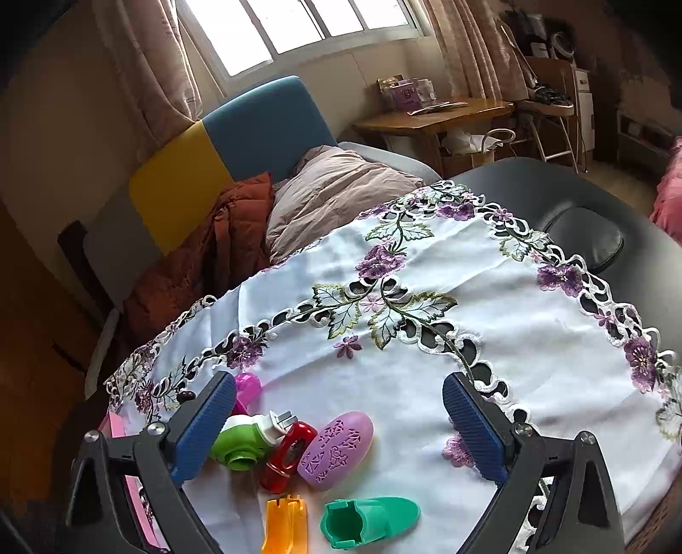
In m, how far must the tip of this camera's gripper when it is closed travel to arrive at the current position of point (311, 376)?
0.138

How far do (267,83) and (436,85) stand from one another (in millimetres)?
851

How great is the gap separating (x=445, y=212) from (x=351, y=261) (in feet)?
0.525

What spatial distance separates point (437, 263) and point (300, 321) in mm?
178

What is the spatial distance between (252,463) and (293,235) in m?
0.432

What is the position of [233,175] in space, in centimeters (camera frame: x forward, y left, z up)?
(75.4, 35.1, 40.8)

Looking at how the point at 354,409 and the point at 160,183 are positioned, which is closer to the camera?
the point at 354,409

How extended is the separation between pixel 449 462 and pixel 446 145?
0.984m

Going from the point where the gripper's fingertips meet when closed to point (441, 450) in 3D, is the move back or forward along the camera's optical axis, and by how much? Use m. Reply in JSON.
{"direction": "forward", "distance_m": 0.035}

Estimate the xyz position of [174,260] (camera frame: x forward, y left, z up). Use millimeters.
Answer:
(704, 520, 120)

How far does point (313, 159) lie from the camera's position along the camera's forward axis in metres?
0.706

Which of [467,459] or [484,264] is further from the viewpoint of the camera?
[484,264]

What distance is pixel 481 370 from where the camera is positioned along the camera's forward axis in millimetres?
194

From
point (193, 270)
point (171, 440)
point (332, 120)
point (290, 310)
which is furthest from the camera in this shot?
point (332, 120)

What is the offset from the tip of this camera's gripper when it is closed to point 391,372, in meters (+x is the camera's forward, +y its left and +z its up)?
(0.101, -0.047, -0.031)

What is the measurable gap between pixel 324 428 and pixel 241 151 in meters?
0.857

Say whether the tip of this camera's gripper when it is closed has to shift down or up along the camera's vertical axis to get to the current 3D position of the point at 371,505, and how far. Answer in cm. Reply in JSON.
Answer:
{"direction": "down", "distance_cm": 9.9}

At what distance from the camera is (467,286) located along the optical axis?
10.06 inches

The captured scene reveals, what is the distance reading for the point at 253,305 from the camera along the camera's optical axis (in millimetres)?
371

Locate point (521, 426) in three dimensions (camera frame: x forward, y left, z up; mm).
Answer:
(65, -62, -44)

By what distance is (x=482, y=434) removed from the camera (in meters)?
0.071

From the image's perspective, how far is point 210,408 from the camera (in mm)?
84

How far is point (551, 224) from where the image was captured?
0.850 feet

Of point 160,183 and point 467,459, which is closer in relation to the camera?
point 467,459

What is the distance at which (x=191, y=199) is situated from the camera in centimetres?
74.6

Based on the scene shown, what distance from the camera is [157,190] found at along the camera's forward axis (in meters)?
0.702

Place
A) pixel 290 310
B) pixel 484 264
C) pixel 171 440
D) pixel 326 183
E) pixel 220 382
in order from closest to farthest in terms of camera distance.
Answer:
pixel 171 440 < pixel 220 382 < pixel 484 264 < pixel 290 310 < pixel 326 183
